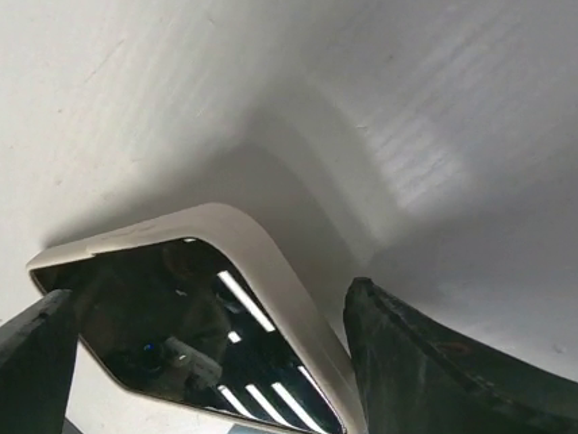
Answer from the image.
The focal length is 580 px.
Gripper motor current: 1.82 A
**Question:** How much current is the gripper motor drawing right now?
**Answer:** 1.82 A

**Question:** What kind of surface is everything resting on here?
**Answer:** A plain, pale, lightly scuffed surface

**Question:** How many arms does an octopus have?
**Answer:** An octopus has eight arms.

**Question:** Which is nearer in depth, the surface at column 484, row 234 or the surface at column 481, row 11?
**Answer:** The surface at column 481, row 11

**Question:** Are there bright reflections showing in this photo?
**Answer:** Yes, bright streaks of light are reflected in a shiny dark surface.

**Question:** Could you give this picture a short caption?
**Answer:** Glossy device between dark gripper fingers

